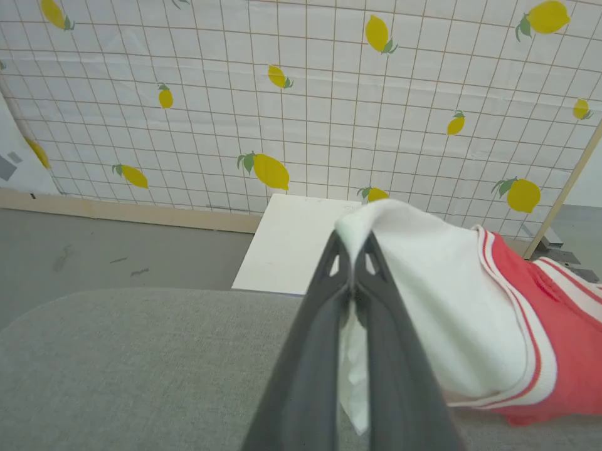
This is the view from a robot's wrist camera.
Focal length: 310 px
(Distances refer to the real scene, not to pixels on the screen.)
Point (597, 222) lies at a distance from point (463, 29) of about 82.6 centimeters.
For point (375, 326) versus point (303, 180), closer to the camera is point (375, 326).
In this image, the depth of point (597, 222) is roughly 83.4 centimeters.
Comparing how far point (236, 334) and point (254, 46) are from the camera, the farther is point (254, 46).
